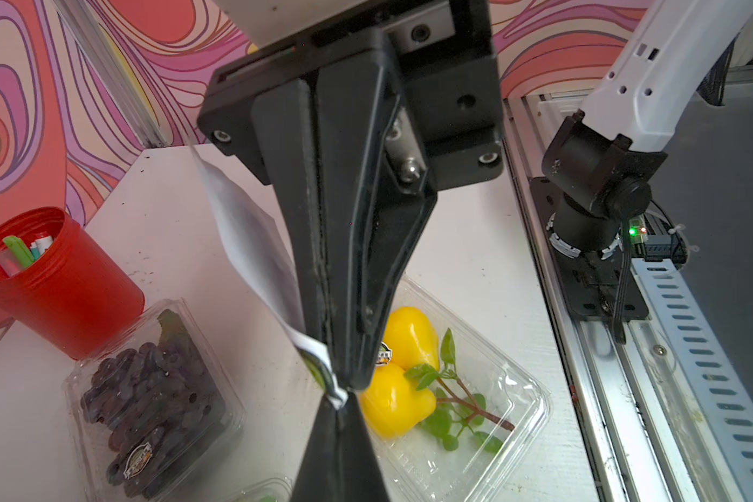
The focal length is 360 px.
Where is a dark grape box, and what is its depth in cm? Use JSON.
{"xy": [156, 408], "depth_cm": 32.4}
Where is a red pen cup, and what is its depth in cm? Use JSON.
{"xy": [73, 296], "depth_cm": 40.4}
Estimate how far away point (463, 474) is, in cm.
30.4
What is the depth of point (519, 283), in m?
0.414
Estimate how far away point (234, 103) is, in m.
0.123
